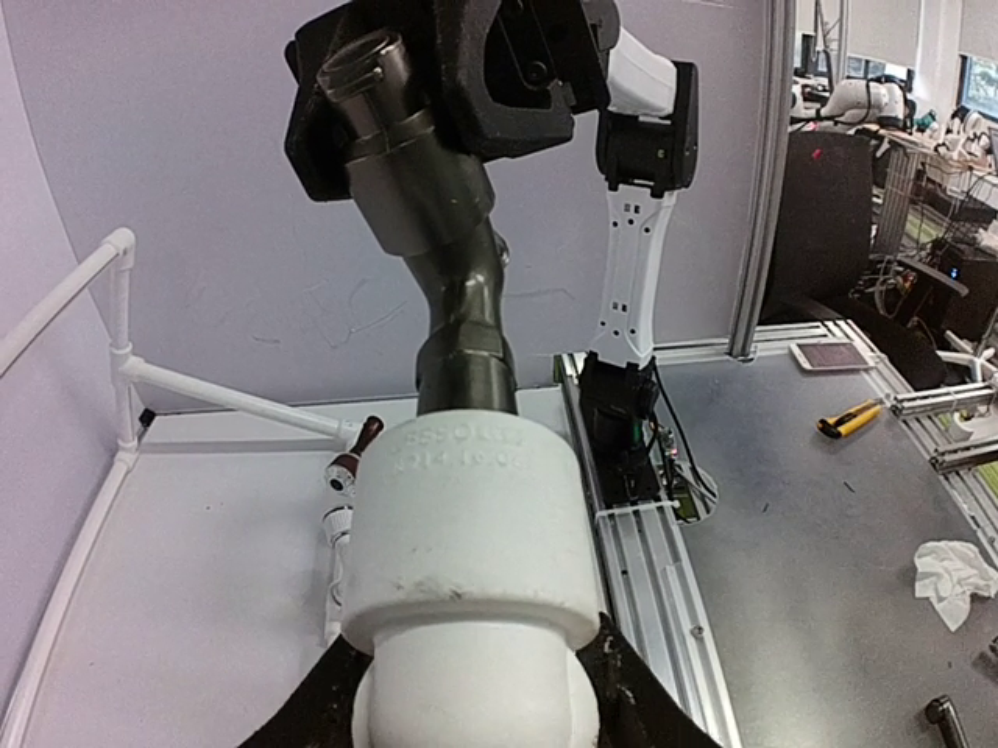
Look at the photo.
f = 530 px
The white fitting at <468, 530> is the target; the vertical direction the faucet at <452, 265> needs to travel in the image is down.
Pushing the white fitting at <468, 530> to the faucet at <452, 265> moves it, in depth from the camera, farther
